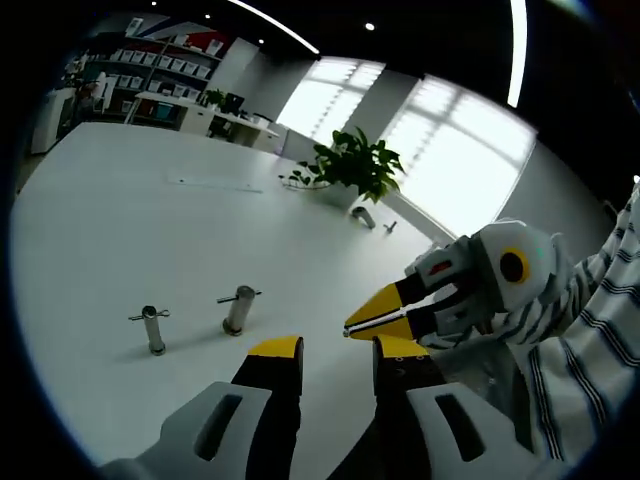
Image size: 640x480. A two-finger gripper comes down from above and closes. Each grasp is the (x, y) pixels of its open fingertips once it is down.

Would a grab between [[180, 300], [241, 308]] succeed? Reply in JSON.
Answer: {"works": false, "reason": "finger_hits_object"}

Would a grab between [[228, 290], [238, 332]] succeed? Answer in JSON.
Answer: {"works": true}

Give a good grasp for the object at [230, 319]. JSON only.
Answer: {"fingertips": [[226, 293], [247, 330]]}

